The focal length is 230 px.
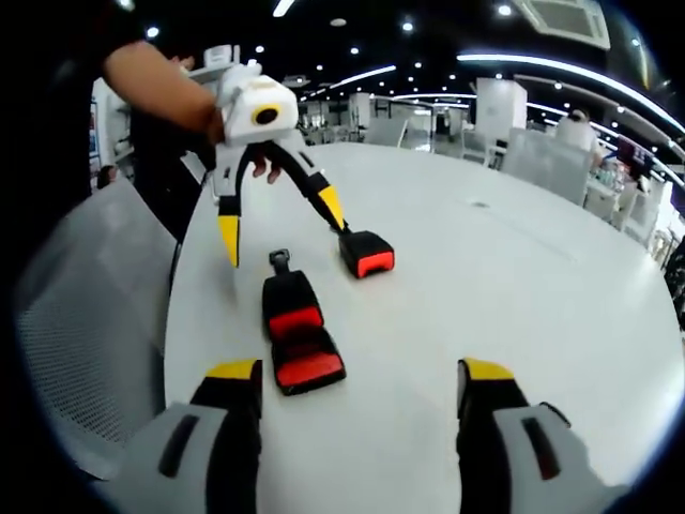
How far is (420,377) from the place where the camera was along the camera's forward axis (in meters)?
0.15

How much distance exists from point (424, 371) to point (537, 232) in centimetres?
40.2

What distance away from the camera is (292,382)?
13.3cm

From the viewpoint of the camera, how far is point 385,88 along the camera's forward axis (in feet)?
16.14

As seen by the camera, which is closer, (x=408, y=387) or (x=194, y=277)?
(x=408, y=387)

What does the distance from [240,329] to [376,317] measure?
13.4 cm

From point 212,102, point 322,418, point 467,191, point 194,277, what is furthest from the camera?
point 467,191

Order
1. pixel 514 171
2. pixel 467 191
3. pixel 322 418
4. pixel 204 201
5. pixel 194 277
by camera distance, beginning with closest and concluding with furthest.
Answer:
pixel 322 418
pixel 194 277
pixel 467 191
pixel 204 201
pixel 514 171

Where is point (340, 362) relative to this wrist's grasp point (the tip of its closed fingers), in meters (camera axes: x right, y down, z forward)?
(-0.010, 0.007, 0.020)

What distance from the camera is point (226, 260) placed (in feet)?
0.98

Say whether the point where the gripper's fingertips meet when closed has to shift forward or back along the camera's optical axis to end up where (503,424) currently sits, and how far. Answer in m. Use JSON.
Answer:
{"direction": "back", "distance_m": 0.079}

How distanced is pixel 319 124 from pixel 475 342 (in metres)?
6.37

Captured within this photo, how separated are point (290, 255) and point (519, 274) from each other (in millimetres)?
316

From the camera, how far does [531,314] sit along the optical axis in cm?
18.8

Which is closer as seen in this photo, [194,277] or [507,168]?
[194,277]

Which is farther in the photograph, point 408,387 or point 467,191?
point 467,191

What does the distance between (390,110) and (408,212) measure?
5.96m

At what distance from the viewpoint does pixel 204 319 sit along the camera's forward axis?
0.677ft

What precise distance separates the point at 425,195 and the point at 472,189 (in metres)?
0.18

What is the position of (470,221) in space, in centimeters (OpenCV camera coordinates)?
(22.3, -7.8, 37.5)

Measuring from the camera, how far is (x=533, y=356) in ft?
0.48

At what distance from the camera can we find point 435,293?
22.9 centimetres

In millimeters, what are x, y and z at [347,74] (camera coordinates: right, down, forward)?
(-77, -5009, 4478)

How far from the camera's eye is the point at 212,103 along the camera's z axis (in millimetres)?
184

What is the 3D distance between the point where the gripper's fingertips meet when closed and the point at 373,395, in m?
0.04

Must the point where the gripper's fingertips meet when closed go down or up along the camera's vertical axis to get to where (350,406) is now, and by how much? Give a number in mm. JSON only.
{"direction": "down", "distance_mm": 40}

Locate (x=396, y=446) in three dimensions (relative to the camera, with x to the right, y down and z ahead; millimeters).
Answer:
(31, 121, 111)
